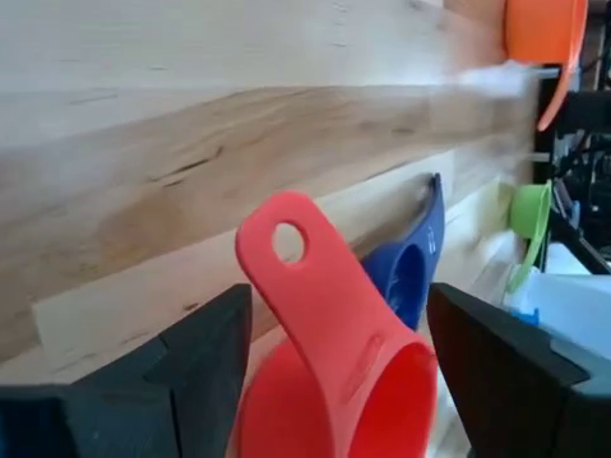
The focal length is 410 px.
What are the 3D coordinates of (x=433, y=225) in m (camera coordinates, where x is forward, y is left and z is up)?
(0.237, -0.073, 0.002)

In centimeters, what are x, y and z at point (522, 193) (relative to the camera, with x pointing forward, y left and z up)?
(47.7, -25.2, 4.2)

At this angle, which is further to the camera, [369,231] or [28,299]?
[369,231]

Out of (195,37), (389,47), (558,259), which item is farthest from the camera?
(558,259)

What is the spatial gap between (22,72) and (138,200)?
39 mm

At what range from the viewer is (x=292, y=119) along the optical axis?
16.0cm

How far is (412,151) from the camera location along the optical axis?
0.849 feet

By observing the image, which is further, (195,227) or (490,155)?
(490,155)

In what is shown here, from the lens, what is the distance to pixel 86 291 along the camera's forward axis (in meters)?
0.103

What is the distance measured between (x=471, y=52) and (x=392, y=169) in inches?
6.42

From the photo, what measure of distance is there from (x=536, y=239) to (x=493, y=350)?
0.440 m

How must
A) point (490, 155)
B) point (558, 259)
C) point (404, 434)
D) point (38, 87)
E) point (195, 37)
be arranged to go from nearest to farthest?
point (38, 87) → point (195, 37) → point (404, 434) → point (490, 155) → point (558, 259)

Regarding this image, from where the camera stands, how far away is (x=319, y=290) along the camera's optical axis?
109mm

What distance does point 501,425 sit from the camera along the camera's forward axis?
74mm

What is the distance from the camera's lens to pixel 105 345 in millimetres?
109

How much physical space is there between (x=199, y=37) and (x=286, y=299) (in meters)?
0.080

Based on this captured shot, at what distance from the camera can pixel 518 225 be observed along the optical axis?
0.471 meters

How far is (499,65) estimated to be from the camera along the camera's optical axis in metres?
0.407

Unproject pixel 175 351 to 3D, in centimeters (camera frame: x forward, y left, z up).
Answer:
(6.7, 2.1, -2.0)

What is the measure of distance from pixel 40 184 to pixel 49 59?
0.090 ft

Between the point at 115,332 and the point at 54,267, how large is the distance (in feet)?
0.083

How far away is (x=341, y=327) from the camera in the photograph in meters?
0.112

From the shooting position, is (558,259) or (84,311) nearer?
(84,311)
